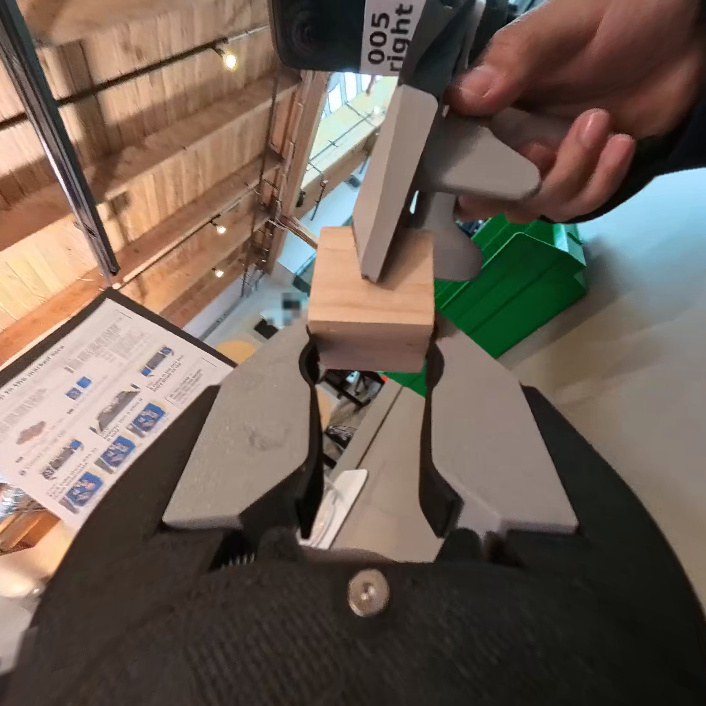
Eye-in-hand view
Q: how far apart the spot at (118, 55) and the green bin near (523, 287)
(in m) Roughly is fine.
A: 3.71 metres
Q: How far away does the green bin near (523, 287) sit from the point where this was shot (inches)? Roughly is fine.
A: 15 inches
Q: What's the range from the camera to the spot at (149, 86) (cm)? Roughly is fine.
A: 311 centimetres
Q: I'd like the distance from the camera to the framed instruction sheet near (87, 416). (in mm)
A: 560 millimetres
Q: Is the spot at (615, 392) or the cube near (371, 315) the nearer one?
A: The cube near (371, 315)
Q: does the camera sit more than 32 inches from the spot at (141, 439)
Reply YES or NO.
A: NO
